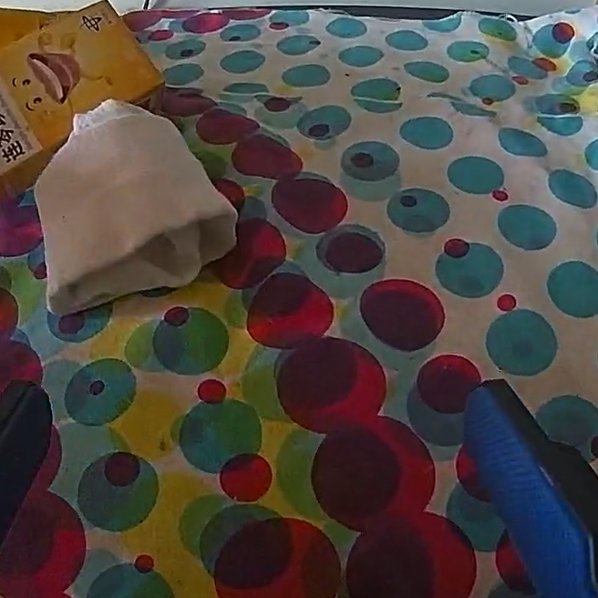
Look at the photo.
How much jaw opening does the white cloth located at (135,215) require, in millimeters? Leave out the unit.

58

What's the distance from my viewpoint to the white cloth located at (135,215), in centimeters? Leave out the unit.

17.4

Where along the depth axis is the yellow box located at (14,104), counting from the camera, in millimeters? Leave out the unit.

206

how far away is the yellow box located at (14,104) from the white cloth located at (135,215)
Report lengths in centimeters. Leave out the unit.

8.2

